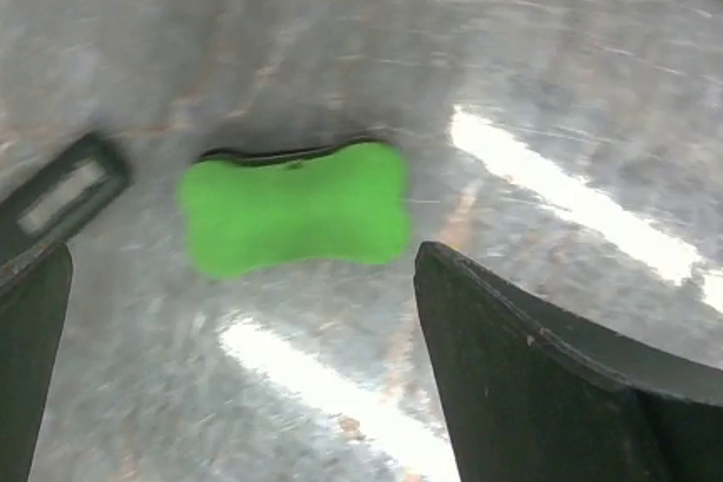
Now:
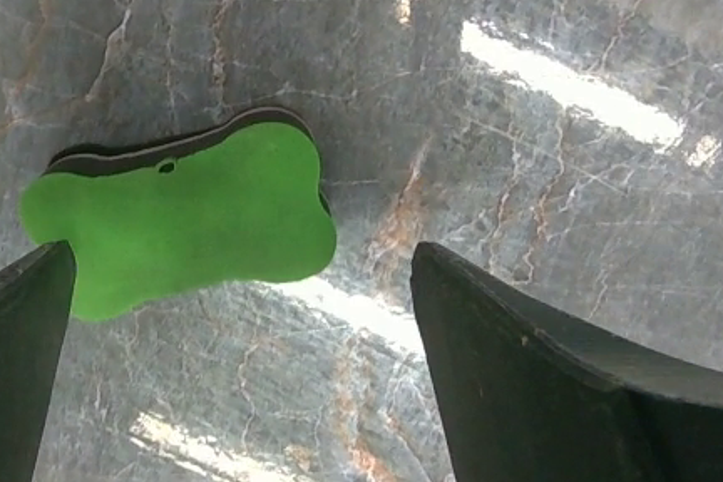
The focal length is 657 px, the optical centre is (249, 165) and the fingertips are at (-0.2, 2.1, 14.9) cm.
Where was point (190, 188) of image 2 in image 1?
[307, 183]
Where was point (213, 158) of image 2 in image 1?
[329, 163]
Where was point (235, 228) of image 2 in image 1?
[334, 218]
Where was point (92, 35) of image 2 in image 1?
[247, 70]
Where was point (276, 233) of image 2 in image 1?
[364, 226]
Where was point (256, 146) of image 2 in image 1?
[361, 158]
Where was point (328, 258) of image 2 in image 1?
[398, 253]
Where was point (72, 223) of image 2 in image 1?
[214, 198]
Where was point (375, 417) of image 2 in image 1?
[416, 396]
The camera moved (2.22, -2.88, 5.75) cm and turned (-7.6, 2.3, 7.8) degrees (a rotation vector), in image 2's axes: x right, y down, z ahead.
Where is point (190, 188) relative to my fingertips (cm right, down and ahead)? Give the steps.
Same point in image 1: (307, 183)
Lens distortion: small
Corrected for the turn = (307, 183) rotated by (7.6, -2.3, -7.8) degrees = (277, 90)
Disparity in y = 90 - 188 = -98 px
Pixels from centre = 90 - 165 = -75 px
Depth = (focal length * move down - pixels from centre * move ahead) / disparity = (657 * (-2.88) - (-75) * 5.75) / (-98) = (-1892.16 - (-431.25)) / (-98) = -1460.91 / (-98) = 14.9 cm
Right of the camera = (x - centre x) * depth / focal length = (190 - 249) * 14.9 / 657 = -1.3 cm
Down from the camera = (y - centre y) * depth / focal length = (188 - 165) * 14.9 / 657 = 0.5 cm
Offset = (right, down, depth) - fingertips = (-1.3, 0.5, 14.9) - (-0.2, 2.1, 14.9) = (-1.1, -1.6, 0.0) cm
Between the fingers? maybe
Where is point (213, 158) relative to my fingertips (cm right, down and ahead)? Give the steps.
Same point in image 1: (329, 163)
Lens distortion: small
Corrected for the turn = (329, 163) rotated by (7.6, -2.3, -7.8) degrees = (296, 67)
Disparity in y = 67 - 158 = -91 px
Pixels from centre = 67 - 165 = -98 px
Depth = (focal length * move down - pixels from centre * move ahead) / disparity = (657 * (-2.88) - (-98) * 5.75) / (-91) = (-1892.16 - (-563.5)) / (-91) = -1328.66 / (-91) = 14.6 cm
Right of the camera = (x - centre x) * depth / focal length = (213 - 249) * 14.6 / 657 = -0.8 cm
Down from the camera = (y - centre y) * depth / focal length = (158 - 165) * 14.6 / 657 = -0.2 cm
Offset = (right, down, depth) - fingertips = (-0.8, -0.2, 14.6) - (-0.2, 2.1, 14.9) = (-0.6, -2.3, -0.3) cm
Between the fingers? no
